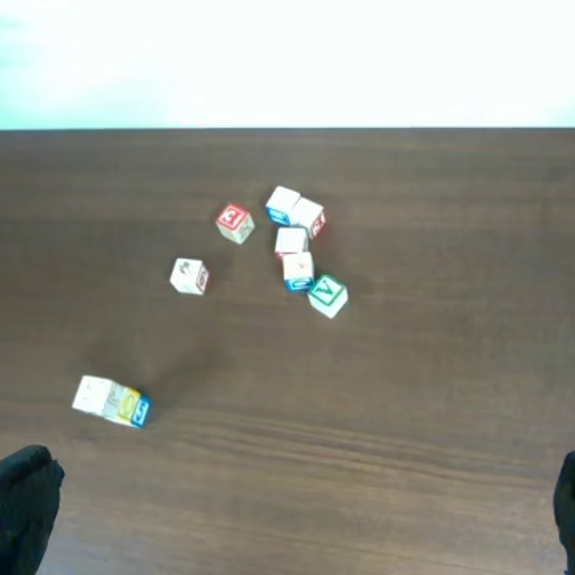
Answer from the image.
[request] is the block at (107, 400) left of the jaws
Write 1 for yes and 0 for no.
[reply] 1
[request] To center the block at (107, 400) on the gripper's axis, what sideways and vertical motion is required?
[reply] Move 18.0 cm left and 21.8 cm down.
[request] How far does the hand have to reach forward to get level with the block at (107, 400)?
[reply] 31.1 cm ahead.
